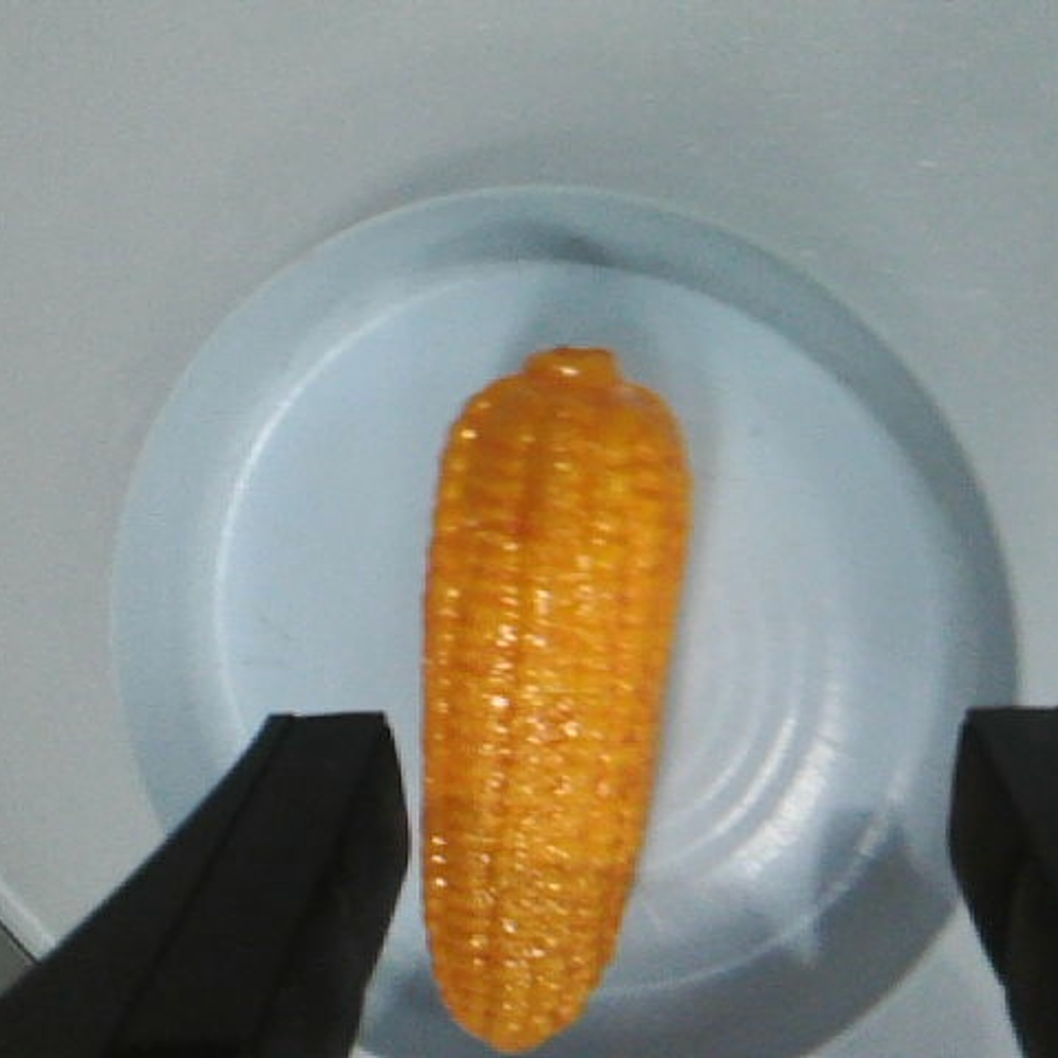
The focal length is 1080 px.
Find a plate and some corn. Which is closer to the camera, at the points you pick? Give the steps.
Plate: at (858, 554), depth ≈ 21.0 cm
Corn: at (554, 730), depth ≈ 18.7 cm
Depths: 18.7 < 21.0
Closer to the camera: corn
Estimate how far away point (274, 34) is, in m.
0.220
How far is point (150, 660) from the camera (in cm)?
23.6
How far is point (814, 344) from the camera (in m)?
0.205
